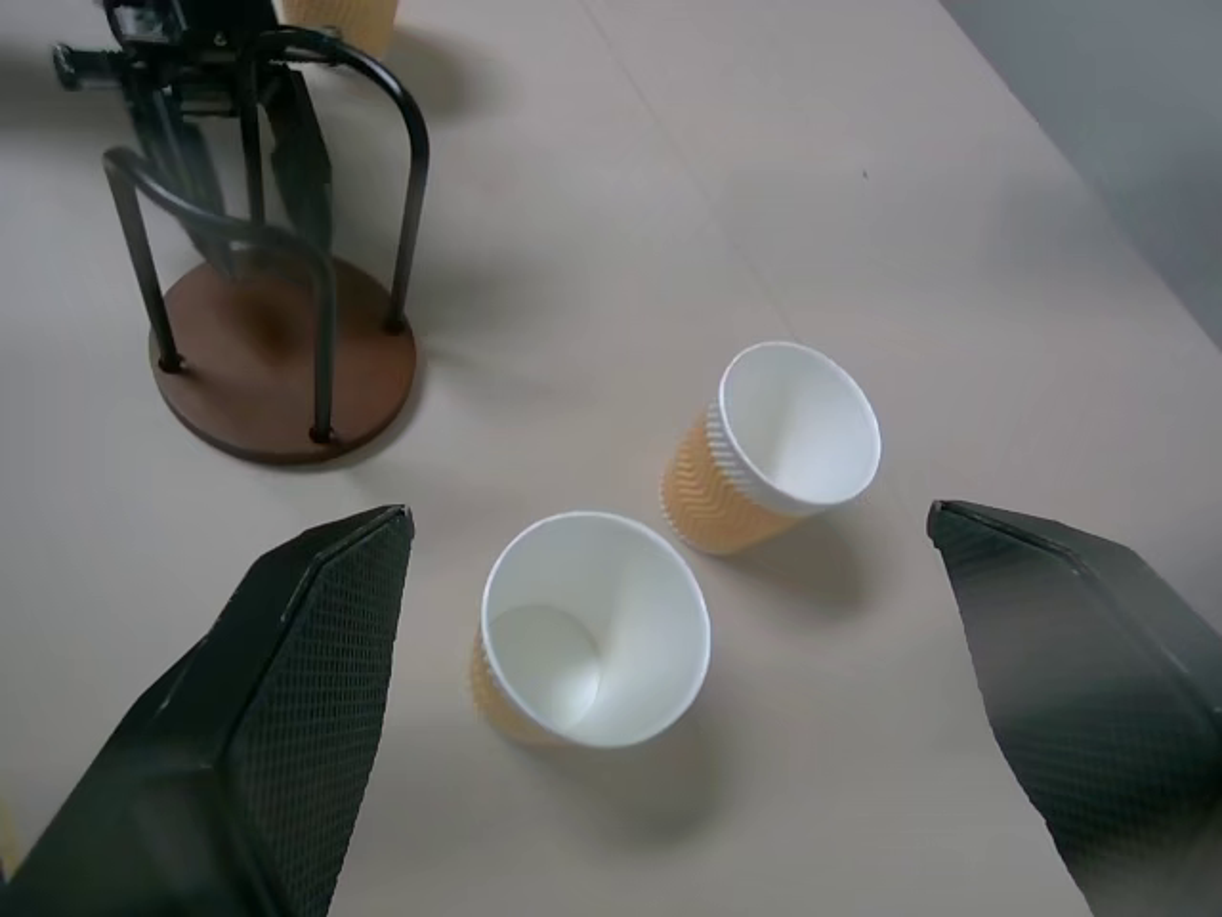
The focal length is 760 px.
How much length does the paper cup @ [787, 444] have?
10.2 centimeters
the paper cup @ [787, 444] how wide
6.9 centimeters
